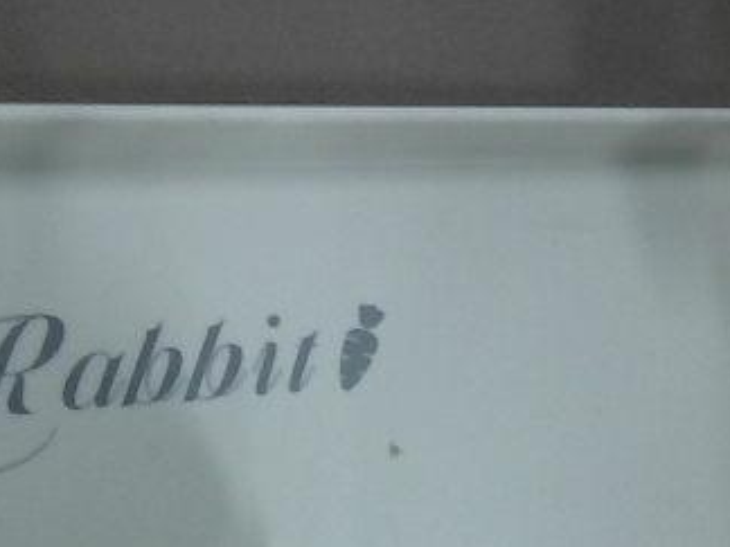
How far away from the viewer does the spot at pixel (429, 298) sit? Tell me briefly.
About 0.215 metres.
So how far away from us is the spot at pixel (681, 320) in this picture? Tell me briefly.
About 0.236 metres from the camera.
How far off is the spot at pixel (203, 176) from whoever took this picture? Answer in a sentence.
It's 0.199 metres away.
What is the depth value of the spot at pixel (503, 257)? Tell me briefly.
0.221 metres.
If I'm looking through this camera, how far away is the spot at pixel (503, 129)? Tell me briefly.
Maybe 0.212 metres.
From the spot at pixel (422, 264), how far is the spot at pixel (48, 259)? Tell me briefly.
Looks like 0.074 metres.
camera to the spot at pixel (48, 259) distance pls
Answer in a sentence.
That's 0.188 metres.
